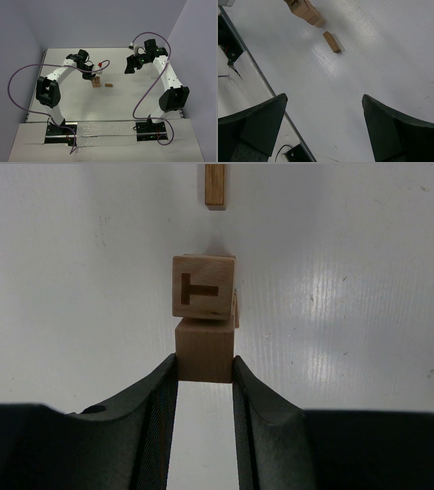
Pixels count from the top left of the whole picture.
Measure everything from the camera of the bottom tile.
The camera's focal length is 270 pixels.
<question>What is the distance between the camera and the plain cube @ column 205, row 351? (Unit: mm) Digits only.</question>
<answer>138</answer>
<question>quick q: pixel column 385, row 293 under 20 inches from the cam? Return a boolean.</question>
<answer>True</answer>
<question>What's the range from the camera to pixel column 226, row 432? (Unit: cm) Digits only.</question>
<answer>29</answer>
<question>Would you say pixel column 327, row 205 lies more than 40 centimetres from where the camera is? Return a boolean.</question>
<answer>False</answer>
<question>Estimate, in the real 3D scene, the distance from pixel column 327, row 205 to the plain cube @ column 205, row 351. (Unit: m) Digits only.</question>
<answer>0.17</answer>
